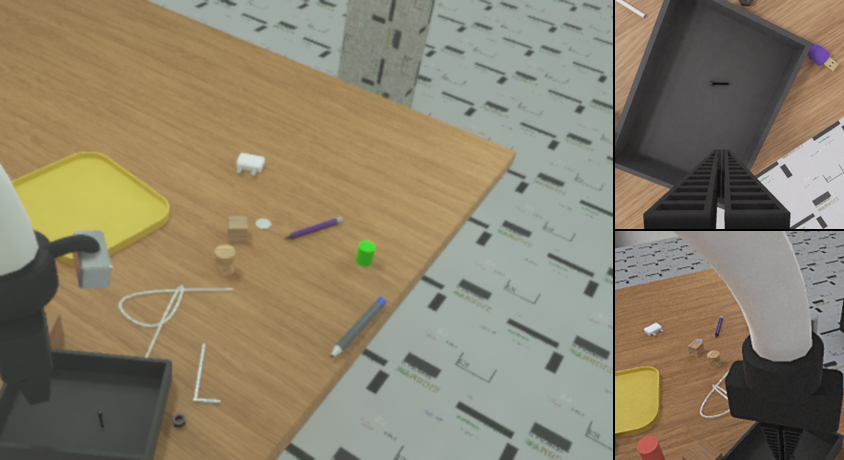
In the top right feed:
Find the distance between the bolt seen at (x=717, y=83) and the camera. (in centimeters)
Roughly 21.0 cm from the viewpoint.
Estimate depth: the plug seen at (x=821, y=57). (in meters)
Maybe 0.203 m.
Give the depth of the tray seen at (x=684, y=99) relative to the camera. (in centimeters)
Approximately 21.5 cm.
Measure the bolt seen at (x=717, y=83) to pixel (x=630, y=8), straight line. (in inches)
4.0 in
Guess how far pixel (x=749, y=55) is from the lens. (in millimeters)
Depth: 210 mm.
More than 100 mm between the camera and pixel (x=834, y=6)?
yes
